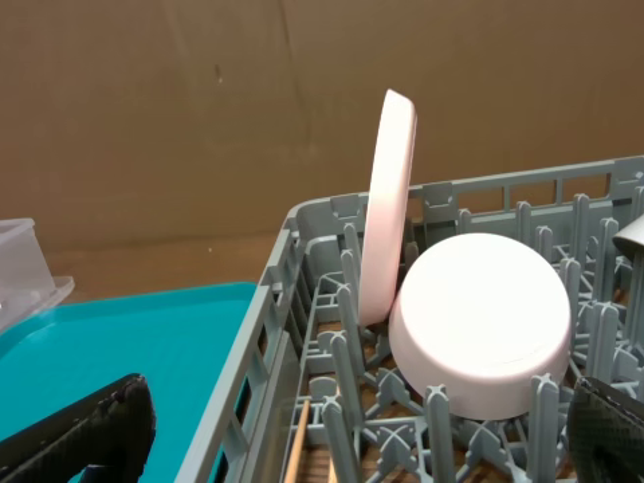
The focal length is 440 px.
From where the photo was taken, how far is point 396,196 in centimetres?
26.9

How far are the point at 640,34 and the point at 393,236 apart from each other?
0.452 meters

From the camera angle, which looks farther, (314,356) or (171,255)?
(171,255)

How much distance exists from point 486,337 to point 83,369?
1.276ft

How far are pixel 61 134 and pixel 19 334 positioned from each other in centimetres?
29.7

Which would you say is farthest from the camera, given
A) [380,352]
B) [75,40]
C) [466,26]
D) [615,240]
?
[75,40]

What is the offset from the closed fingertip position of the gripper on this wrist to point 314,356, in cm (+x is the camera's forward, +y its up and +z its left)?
(27.3, -6.2, 1.3)

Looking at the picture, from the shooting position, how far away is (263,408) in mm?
270

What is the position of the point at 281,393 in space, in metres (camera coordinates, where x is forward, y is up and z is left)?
(0.298, -0.103, 0.027)

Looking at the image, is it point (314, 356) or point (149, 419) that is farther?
point (314, 356)

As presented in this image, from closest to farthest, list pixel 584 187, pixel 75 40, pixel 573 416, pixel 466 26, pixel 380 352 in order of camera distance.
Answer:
pixel 573 416 → pixel 380 352 → pixel 584 187 → pixel 466 26 → pixel 75 40

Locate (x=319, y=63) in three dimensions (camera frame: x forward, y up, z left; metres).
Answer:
(0.550, 0.225, 0.002)

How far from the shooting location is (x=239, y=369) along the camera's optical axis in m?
0.245

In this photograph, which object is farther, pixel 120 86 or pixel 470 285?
pixel 120 86

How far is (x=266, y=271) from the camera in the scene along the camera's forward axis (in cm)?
33.7

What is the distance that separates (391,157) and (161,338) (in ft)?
1.057

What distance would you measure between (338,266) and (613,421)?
398mm

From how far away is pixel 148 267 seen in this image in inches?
25.18

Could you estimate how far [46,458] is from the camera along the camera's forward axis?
68mm

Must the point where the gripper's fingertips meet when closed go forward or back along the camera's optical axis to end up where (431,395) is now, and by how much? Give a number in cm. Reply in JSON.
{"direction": "forward", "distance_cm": 10.9}

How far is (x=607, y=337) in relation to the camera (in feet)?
0.791

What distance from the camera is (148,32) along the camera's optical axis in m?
0.571

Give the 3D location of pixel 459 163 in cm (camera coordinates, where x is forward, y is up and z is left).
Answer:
(57.5, 10.6, -18.6)

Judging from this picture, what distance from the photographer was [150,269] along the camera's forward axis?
0.638m

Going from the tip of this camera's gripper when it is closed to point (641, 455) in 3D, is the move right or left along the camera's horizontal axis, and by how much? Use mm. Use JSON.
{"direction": "right", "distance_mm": 45}

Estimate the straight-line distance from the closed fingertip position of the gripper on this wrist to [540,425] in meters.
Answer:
0.162

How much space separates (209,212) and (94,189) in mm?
181
